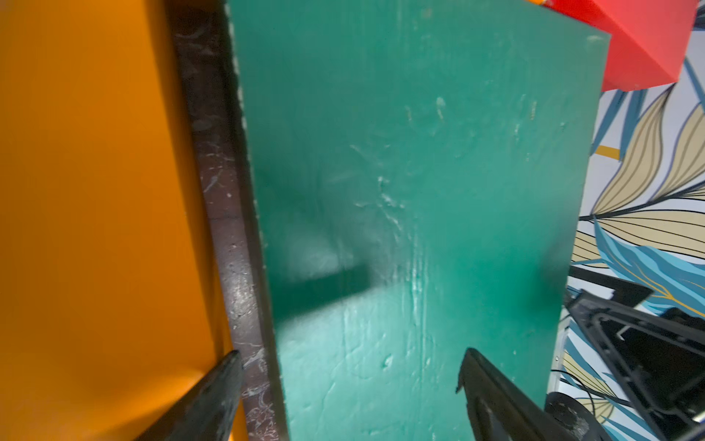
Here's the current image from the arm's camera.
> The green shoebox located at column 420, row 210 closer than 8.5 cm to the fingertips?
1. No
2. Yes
2
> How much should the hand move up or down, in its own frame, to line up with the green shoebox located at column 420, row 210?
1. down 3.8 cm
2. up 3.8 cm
2
